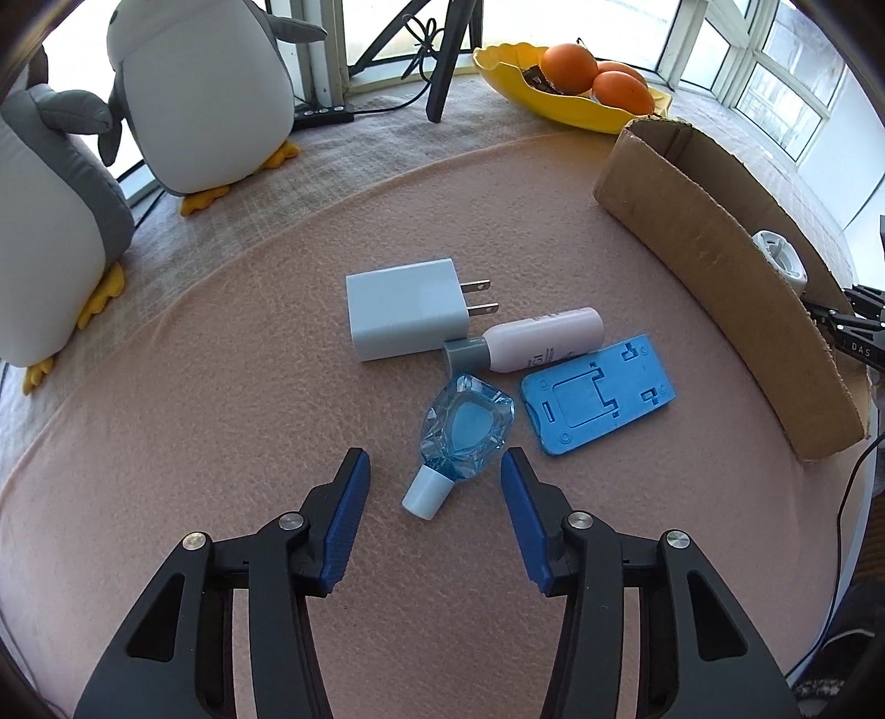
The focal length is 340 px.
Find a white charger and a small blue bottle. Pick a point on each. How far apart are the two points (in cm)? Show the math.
White charger: at (410, 308), depth: about 12.9 cm
Small blue bottle: at (468, 423), depth: about 12.0 cm
Offset in the image plane: about 4.8 cm
Depth offset = 12.9 - 12.0 = 0.9 cm
Total distance = sqrt(offset in the image plane^2 + depth offset^2) = sqrt(4.8^2 + 0.9^2) = 4.9 cm
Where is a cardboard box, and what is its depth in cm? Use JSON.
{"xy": [677, 191], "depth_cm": 13.3}
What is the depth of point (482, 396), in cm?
12.4
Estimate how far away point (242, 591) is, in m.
0.100
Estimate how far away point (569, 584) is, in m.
0.063
